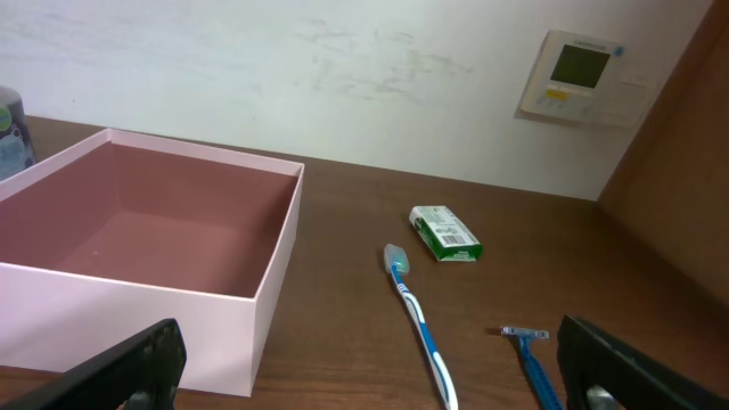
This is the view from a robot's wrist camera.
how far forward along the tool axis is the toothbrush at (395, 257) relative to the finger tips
0.265 m

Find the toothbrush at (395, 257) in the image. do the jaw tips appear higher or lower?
lower

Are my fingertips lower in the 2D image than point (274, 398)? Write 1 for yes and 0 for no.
0

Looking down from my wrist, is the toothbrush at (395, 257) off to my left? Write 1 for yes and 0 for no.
0

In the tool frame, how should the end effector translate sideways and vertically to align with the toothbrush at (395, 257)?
right: 0.035 m, down: 0.146 m

